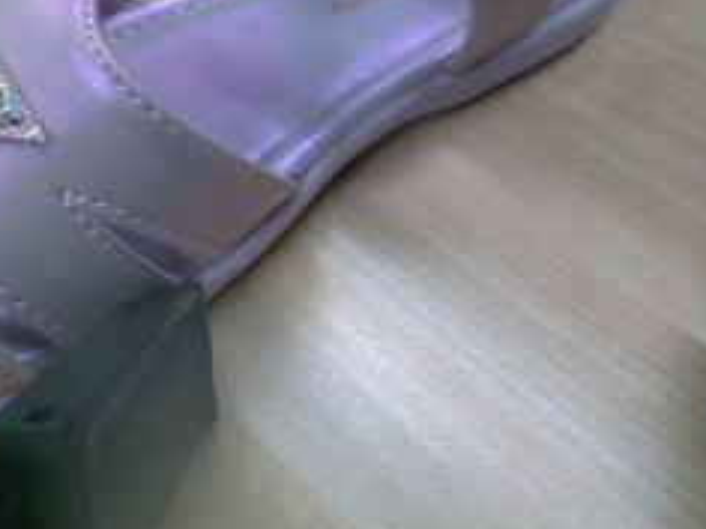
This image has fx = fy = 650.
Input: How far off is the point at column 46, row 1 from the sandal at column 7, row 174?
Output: I get 22 mm.
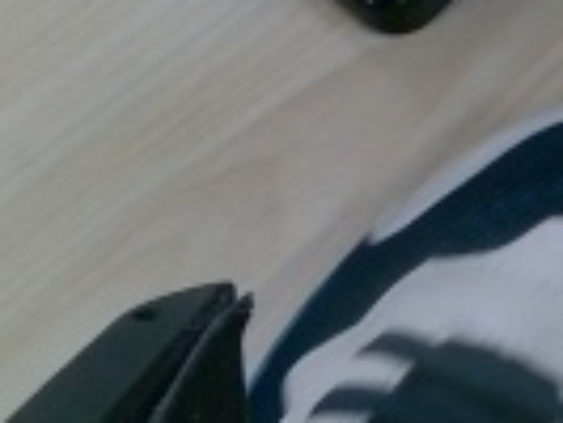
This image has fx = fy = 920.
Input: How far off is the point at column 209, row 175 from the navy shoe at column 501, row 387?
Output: I get 102 mm.
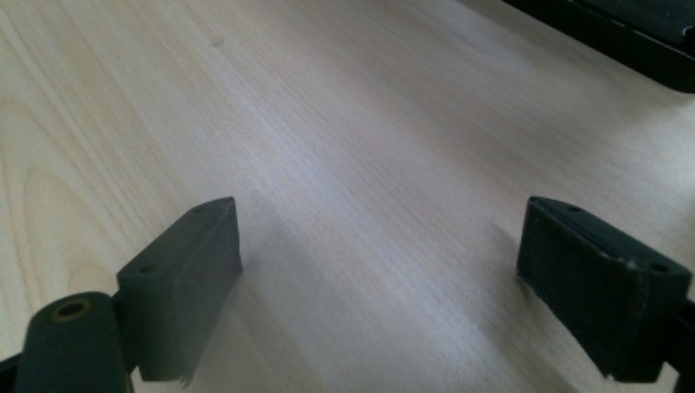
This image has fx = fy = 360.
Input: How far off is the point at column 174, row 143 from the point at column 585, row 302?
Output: I get 127 mm.
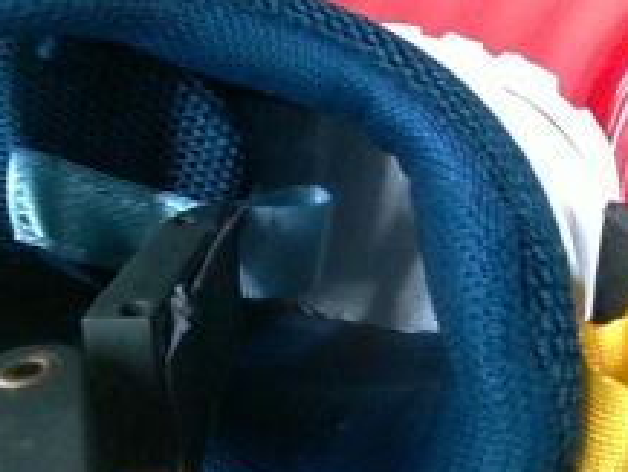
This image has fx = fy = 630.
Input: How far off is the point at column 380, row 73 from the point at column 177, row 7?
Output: I get 27 mm.
